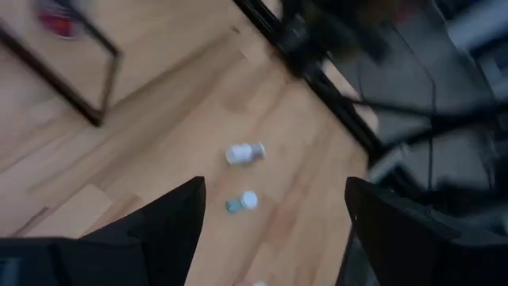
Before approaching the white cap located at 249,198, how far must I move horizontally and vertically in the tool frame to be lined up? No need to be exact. Left 0.02 metres / down 0.16 metres.
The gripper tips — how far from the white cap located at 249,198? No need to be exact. 0.30 metres.
